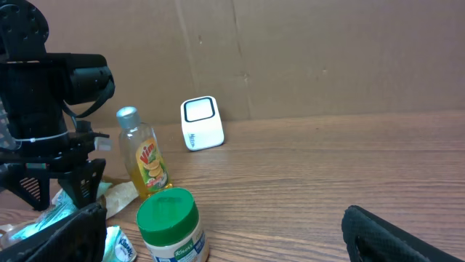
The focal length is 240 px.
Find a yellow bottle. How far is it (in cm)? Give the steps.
Location: (144, 163)
Endpoints: (123, 157), (157, 145)
Apparent span = sqrt((157 - 123)**2 + (157 - 145)**2) = 36 px
Physical span ~ 5.5 cm
Distance from the camera = focal length * physical span / apparent span = 240 * 5.5 / 36 = 36.7 cm
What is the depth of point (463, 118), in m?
0.466
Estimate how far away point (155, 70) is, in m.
0.677
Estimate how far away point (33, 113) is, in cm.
27.8
